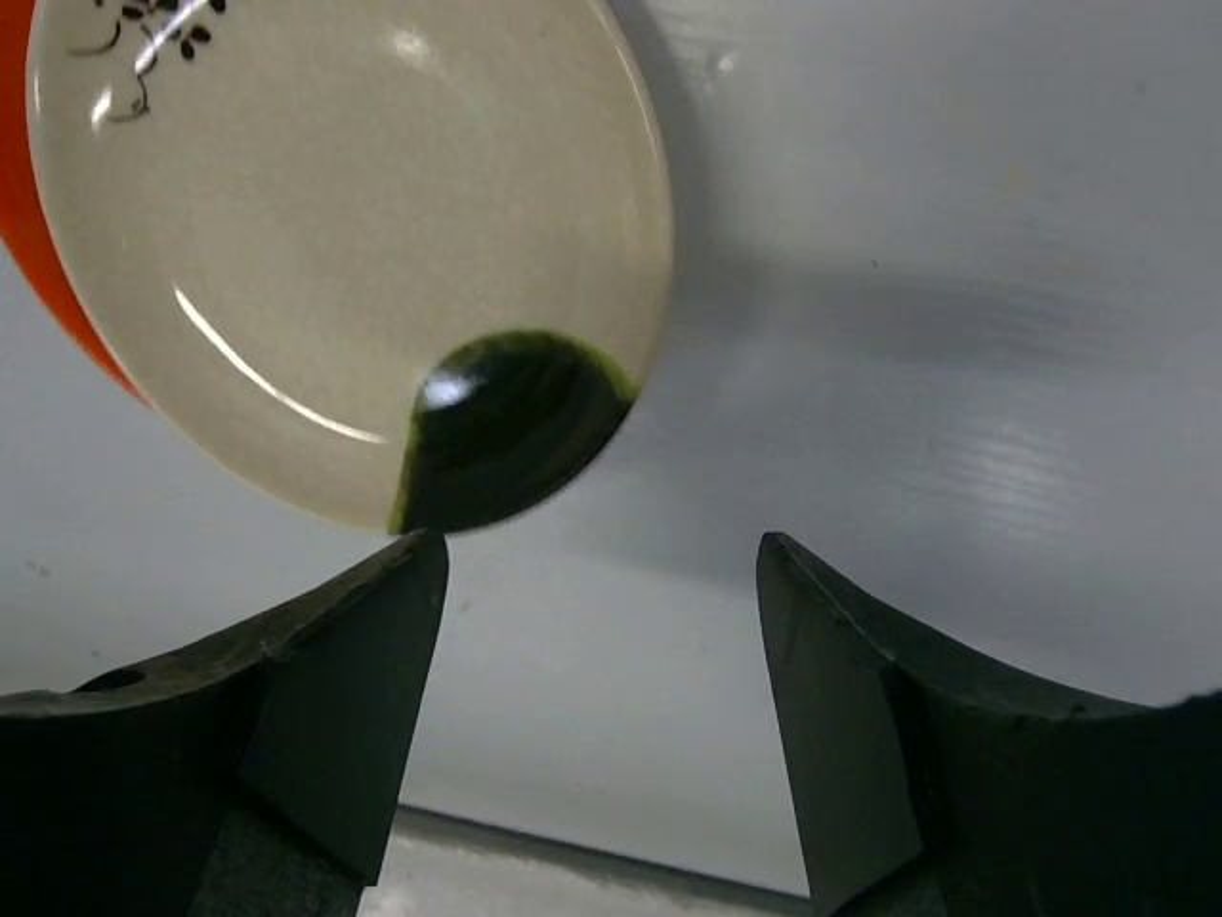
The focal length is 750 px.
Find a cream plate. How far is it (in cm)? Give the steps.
Location: (363, 234)
Endpoints: (65, 265), (671, 265)
Size in pixels = 671 − 65 = 606 px
True size ≈ 14.9 cm
Depth = focal length × true size ÷ size in pixels = 750 × 14.9 ÷ 606 = 18.4 cm
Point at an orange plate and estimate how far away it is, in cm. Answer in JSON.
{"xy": [23, 228], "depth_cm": 18.1}
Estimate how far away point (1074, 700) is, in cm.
6.8
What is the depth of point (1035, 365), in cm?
18.1
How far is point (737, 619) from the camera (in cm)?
22.9
